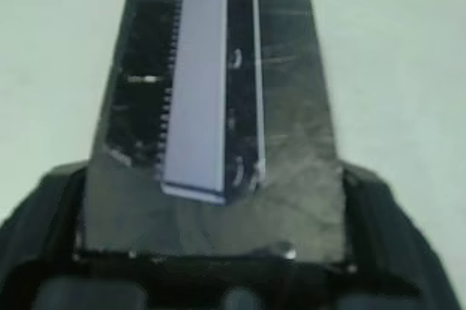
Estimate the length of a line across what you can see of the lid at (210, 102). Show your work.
Physical size ≈ 4.9 cm
Edges: (105, 98), (328, 107)
Size in the image = √((328 - 105)² + (107 - 98)²) = 223 px
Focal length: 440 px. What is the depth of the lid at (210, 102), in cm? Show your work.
Depth = focal length · physical size / size in the image = 440 · 4.9 / 223 = 9.7 cm
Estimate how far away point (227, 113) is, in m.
0.095
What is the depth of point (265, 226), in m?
0.079
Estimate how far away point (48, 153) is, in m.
0.125
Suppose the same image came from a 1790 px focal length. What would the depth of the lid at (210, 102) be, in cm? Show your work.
Depth = focal length · physical size / size in the image = 1790 · 4.9 / 223 = 39.3 cm
